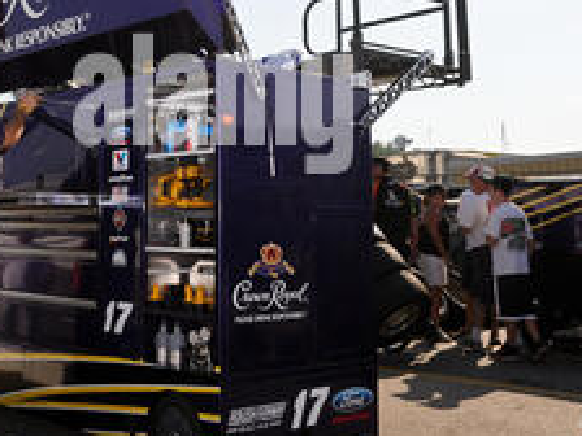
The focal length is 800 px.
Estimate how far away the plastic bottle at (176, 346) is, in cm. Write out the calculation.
Endpoints: (175, 323), (177, 370)
Actual span ≈ 26.3 cm
Span in pixels = sqrt((177 - 175)^2 + (370 - 323)^2) = 47 px
Distance = focal length * actual span / span in pixels = 800 * 26.3 / 47 = 447.7 cm
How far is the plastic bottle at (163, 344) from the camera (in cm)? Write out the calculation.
Endpoints: (162, 321), (162, 366)
Actual span ≈ 26.2 cm
Span in pixels = 366 - 321 = 45 px
Distance = focal length * actual span / span in pixels = 800 * 26.2 / 45 = 465.8 cm
